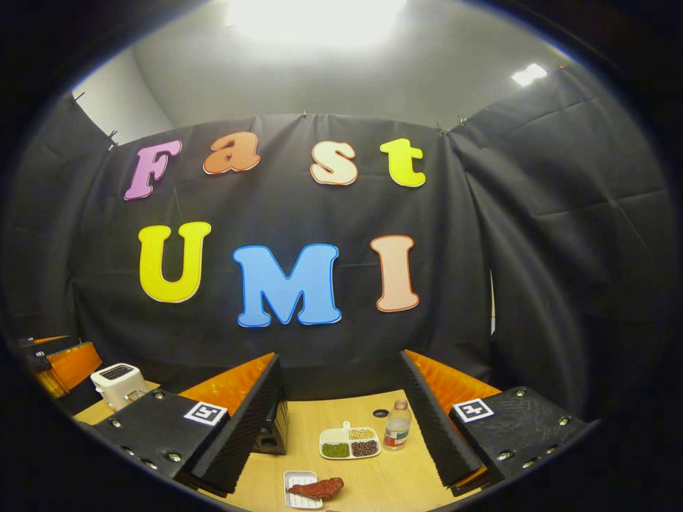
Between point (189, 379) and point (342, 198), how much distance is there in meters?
0.965

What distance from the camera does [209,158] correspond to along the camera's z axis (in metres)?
0.700

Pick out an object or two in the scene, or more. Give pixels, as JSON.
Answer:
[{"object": "small white rectangular dish", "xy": [302, 503]}]

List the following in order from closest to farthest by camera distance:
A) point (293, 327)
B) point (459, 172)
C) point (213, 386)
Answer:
point (213, 386)
point (293, 327)
point (459, 172)

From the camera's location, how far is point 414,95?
3.683 ft

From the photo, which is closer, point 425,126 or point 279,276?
point 279,276

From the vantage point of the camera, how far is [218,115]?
104.7 centimetres

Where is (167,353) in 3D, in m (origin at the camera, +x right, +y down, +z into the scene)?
(-0.631, 0.398, 0.576)

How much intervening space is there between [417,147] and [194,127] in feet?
3.412

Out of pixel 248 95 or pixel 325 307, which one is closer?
pixel 325 307

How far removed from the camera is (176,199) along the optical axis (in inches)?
25.72

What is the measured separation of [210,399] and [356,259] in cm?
71.9

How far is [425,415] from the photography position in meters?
0.078

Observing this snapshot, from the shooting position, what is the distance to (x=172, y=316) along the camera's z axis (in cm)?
60.6

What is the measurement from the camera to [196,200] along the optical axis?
67.1cm

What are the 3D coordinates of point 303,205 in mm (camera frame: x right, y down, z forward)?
(-133, -200, 777)

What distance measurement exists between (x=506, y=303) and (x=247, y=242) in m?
0.914

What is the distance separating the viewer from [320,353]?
701 millimetres
